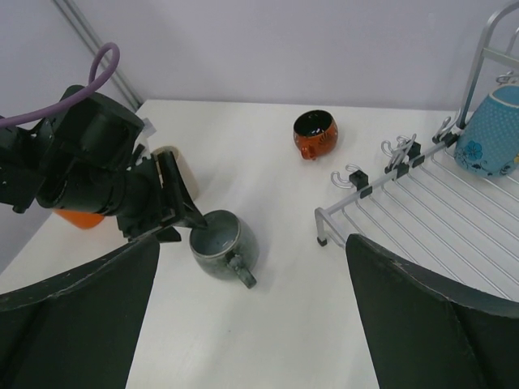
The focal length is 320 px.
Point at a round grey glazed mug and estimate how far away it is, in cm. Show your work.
Location: (224, 247)
Edges: (191, 233), (257, 255)
Size in the image = √((257 - 191)² + (255 - 233)²) = 70 px
True size ≈ 10.6 cm
Distance from the camera = focal length · true size / size in the image = 320 · 10.6 / 70 = 48.5 cm
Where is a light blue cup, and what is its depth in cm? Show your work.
Location: (487, 146)
Edges: (486, 96), (486, 176)
Size in the image = 176 - 96 = 80 px
True size ≈ 10.7 cm
Distance from the camera = focal length · true size / size in the image = 320 · 10.7 / 80 = 42.8 cm
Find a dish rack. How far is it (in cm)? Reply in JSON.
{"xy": [449, 219], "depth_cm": 45.8}
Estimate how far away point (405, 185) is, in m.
0.512
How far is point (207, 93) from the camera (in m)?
0.816
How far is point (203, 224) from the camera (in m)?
0.446
